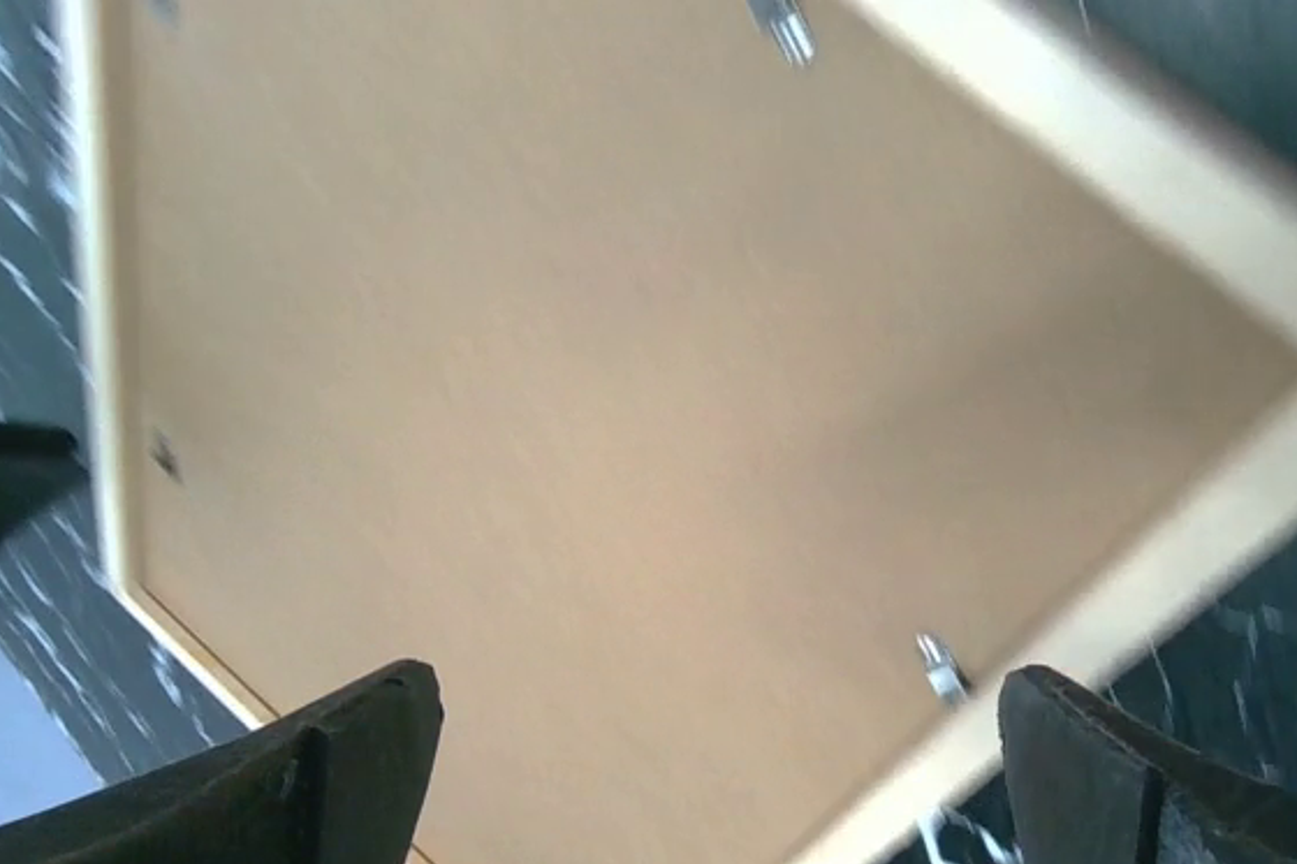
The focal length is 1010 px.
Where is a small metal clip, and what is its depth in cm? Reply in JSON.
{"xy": [939, 661], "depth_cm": 25.1}
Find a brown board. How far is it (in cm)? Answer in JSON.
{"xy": [679, 364], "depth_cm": 25.2}
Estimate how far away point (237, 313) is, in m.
0.34
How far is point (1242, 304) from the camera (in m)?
0.17
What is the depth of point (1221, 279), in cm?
17.3
